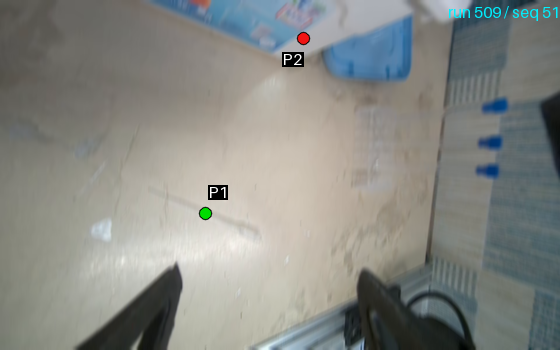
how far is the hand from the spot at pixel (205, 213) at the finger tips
15.0 cm
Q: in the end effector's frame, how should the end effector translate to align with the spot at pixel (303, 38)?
right 3.8 cm; up 10.8 cm
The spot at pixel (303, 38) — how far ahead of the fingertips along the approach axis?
16.7 cm
